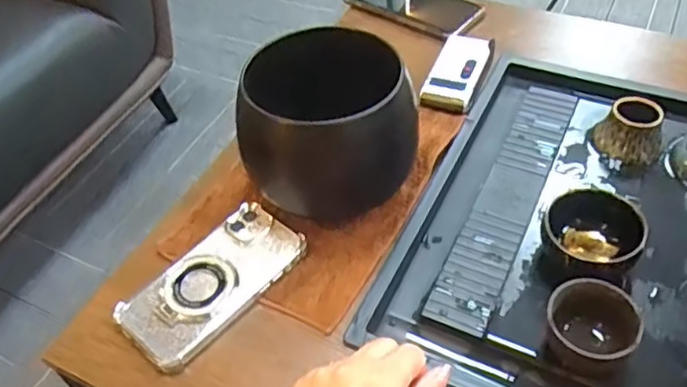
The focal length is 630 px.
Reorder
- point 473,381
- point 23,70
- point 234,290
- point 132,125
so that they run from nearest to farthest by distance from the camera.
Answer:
point 473,381 < point 234,290 < point 23,70 < point 132,125

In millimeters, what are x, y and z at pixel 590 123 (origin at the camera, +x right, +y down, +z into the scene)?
(242, -69, 614)

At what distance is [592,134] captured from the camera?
23.62 inches

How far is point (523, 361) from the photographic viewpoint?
46.6cm

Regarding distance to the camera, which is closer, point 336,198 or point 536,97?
point 336,198

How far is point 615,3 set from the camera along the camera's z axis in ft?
5.633

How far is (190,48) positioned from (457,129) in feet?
3.892

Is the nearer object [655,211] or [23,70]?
[655,211]

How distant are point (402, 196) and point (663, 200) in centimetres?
21.9

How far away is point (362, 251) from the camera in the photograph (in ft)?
1.690

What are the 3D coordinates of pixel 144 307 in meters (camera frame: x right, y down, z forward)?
(-0.152, 0.087, 0.479)

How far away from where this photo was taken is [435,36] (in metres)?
0.734

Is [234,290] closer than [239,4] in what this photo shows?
Yes

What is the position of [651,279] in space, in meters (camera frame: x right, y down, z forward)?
(0.244, 0.068, 0.497)

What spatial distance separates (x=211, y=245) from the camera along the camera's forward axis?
51.4 cm

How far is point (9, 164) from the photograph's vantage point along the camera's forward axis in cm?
104.1

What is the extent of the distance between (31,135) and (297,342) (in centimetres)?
80.8

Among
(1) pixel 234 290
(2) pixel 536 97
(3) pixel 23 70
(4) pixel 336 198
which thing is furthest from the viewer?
(3) pixel 23 70

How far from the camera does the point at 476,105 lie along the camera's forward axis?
0.628 m

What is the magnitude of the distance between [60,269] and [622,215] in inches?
43.63

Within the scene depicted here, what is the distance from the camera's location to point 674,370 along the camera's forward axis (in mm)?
438

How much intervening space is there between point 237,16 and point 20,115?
82.1 cm

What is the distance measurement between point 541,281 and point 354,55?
24.2cm
